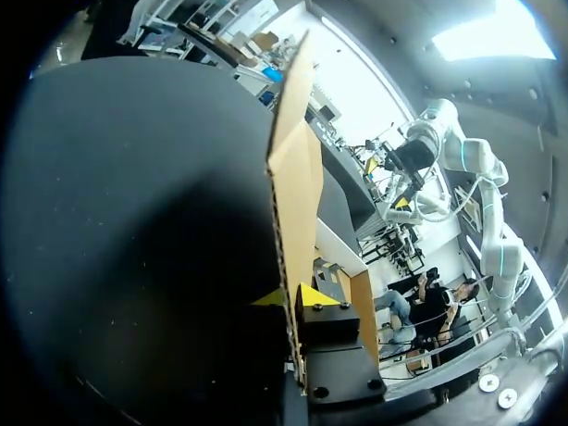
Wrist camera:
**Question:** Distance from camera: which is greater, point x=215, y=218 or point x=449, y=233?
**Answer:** point x=449, y=233

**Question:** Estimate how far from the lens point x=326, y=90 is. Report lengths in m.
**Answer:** 3.82

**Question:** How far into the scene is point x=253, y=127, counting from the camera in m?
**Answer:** 0.41

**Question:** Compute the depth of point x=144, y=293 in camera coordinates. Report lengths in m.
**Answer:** 0.10

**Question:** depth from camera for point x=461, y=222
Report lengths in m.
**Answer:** 3.94

